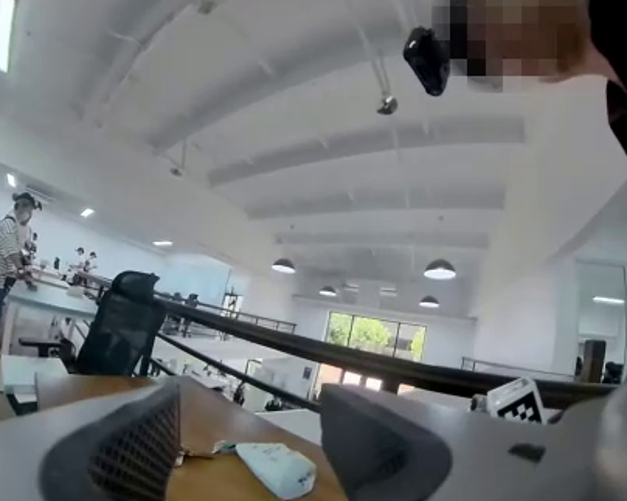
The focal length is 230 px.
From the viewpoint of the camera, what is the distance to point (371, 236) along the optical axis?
5266 millimetres

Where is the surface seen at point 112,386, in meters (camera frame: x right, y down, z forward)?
(-0.583, 0.417, 0.459)

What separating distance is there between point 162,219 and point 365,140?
367.4cm

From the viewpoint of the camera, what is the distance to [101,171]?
2.647 metres

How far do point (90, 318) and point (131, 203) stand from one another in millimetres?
2788

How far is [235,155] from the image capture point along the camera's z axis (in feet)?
12.683

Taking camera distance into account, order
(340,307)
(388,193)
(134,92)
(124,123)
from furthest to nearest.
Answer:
(340,307), (388,193), (124,123), (134,92)

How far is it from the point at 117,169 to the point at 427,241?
19.560ft

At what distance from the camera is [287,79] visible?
2310mm

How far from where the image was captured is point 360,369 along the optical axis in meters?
0.714

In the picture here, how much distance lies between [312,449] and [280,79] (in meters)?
3.083

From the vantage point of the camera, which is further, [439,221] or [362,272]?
[362,272]

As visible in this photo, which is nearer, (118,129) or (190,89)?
(190,89)

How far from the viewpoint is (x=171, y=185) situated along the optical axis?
12.562ft

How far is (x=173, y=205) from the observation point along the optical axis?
12.752ft

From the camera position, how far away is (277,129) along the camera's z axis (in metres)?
3.255

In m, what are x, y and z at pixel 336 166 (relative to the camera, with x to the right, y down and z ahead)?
(0.400, -1.374, 3.866)

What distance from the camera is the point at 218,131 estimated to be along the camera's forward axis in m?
3.210

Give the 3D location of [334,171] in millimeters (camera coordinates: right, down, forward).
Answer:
(380, -1329, 3968)

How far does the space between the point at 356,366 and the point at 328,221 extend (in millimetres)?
4688

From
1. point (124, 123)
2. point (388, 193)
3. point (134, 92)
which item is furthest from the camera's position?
point (388, 193)

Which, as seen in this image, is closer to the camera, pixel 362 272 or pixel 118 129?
pixel 118 129

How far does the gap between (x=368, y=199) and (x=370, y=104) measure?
2.070 metres
